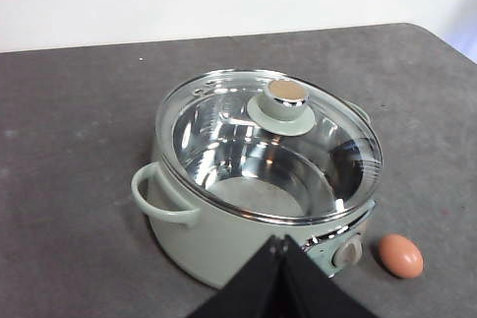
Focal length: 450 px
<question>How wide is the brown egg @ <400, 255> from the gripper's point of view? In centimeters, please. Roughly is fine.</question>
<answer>6 cm</answer>
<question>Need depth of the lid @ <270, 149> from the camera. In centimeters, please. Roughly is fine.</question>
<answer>56 cm</answer>
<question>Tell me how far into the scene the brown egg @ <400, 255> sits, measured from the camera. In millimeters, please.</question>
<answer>520 mm</answer>
